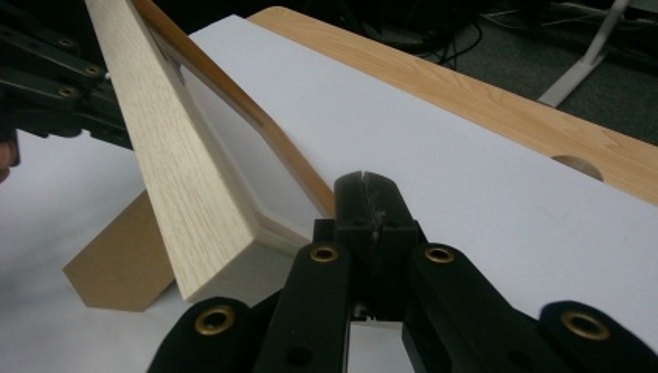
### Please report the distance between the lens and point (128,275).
22.6 cm.

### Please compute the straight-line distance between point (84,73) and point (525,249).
29.8 cm.

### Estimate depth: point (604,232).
26.2 cm.

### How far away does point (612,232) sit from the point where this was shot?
26.1 cm.

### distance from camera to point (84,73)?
14.7 cm.

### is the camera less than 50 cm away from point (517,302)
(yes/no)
Yes.

